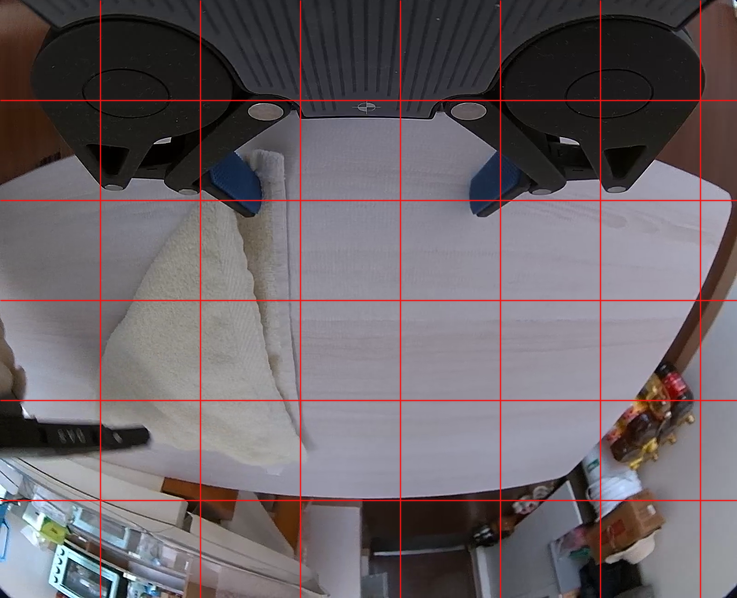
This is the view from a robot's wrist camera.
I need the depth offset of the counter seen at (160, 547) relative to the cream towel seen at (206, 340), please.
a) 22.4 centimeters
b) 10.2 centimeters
b) 10.2 centimeters
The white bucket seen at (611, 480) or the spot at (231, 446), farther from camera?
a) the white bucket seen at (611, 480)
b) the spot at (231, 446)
a) the white bucket seen at (611, 480)
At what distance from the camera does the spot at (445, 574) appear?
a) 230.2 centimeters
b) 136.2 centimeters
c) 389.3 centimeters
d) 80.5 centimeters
a) 230.2 centimeters
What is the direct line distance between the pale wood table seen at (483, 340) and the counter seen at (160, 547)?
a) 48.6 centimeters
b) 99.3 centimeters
a) 48.6 centimeters
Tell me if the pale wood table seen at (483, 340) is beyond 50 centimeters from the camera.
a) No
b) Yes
a) No
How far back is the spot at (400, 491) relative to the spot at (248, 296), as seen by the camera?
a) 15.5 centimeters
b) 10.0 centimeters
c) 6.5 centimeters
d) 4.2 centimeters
a) 15.5 centimeters
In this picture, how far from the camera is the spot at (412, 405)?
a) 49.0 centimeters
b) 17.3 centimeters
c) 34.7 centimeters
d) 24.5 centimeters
d) 24.5 centimeters
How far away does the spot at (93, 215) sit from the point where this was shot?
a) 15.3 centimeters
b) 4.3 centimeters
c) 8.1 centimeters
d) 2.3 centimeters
a) 15.3 centimeters
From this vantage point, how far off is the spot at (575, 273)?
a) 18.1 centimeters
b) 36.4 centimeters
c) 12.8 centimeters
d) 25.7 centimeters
a) 18.1 centimeters
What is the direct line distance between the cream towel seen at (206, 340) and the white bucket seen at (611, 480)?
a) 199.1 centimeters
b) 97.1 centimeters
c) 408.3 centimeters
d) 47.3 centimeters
a) 199.1 centimeters
